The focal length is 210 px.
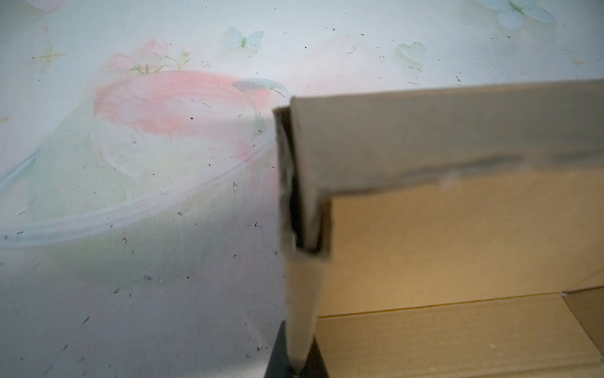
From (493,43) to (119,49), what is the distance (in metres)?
0.434

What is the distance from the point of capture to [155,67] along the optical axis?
22.0cm

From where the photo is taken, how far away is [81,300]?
15.0 cm

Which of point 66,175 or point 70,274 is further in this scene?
point 66,175

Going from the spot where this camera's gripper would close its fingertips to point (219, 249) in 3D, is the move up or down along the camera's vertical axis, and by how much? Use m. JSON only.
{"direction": "up", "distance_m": 0.020}

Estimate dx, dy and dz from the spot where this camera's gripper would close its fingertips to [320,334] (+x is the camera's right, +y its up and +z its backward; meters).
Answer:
(0.019, -0.030, -0.049)

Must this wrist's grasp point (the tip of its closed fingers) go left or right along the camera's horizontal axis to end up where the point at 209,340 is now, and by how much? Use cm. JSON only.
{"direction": "left", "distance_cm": 5.7}

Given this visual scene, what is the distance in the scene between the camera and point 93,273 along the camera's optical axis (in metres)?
0.155

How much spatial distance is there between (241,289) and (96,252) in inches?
4.47

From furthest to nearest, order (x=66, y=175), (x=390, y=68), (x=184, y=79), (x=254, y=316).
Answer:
(x=390, y=68) → (x=184, y=79) → (x=66, y=175) → (x=254, y=316)

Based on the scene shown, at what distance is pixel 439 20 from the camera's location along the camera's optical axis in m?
0.272

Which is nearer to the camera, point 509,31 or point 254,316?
point 254,316

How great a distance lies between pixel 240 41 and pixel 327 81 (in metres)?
0.108

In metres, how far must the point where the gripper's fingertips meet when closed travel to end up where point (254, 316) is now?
0.067

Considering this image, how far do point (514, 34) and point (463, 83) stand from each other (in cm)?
12.1

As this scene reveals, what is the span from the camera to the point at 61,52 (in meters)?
0.220

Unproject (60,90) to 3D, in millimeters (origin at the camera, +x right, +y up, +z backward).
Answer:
(-225, 106, -205)

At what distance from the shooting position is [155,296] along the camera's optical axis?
15.3 cm

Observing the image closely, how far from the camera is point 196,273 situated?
159mm

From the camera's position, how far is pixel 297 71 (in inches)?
9.07

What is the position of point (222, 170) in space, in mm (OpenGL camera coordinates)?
(-63, 30, -187)

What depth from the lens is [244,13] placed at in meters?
0.255

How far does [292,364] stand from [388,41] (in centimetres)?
31.9

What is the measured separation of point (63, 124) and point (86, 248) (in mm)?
117

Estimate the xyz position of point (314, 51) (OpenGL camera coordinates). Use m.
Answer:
(0.023, 0.164, -0.241)

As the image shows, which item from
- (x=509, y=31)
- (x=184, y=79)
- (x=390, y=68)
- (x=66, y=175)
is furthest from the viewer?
(x=509, y=31)

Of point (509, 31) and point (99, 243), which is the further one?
point (509, 31)
